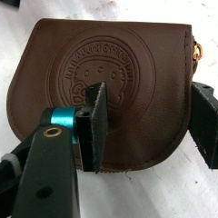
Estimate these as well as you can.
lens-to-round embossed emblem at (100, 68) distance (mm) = 104
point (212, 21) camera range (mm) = 189
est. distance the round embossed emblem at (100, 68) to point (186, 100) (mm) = 47
